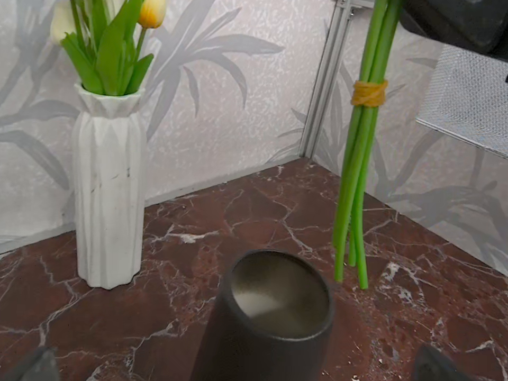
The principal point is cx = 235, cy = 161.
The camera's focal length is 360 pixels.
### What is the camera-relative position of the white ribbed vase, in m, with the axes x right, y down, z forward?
(-0.133, -0.026, 0.372)

